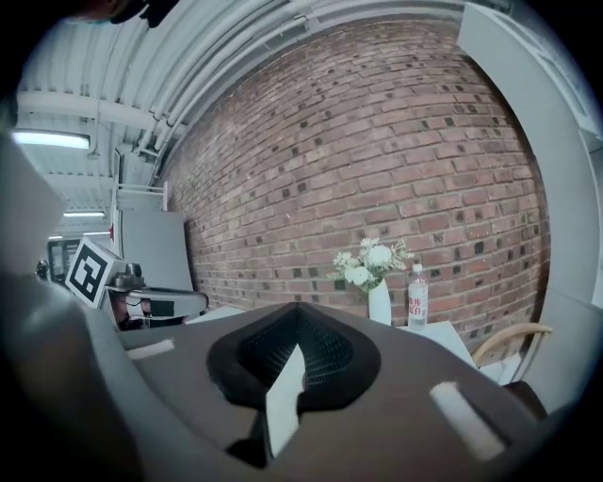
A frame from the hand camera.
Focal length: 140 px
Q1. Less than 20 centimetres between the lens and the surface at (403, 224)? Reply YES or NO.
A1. NO

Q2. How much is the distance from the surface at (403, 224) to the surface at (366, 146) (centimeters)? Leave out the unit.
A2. 31.2

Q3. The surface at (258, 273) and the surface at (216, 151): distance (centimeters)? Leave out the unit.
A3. 92.3

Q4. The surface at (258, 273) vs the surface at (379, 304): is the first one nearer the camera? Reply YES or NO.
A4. NO

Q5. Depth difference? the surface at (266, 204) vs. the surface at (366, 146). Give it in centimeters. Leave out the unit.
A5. 21.5

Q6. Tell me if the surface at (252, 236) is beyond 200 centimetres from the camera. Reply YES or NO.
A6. NO

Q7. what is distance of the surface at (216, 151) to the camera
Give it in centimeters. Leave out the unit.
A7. 85.8

